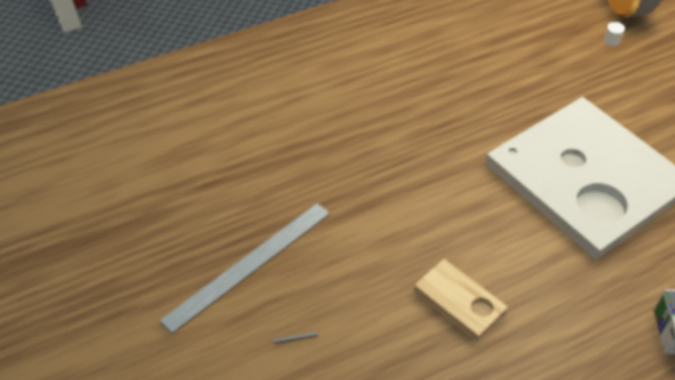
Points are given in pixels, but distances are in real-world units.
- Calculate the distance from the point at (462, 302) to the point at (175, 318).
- 0.235 m
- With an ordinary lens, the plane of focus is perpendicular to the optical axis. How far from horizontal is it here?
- 41°
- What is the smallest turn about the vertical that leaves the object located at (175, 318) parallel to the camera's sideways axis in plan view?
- 44°
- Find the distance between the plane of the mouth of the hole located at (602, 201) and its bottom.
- 0.012 m
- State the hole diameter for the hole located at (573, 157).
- 0.024 m
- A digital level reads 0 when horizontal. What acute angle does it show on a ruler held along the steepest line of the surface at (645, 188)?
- 0°
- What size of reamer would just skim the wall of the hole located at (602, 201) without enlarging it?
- 0.046 m
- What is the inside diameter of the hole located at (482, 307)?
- 0.019 m
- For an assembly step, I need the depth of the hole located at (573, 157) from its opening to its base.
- 0.008 m
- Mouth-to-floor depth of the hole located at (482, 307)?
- 0.008 m
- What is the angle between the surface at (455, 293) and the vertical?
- 90°
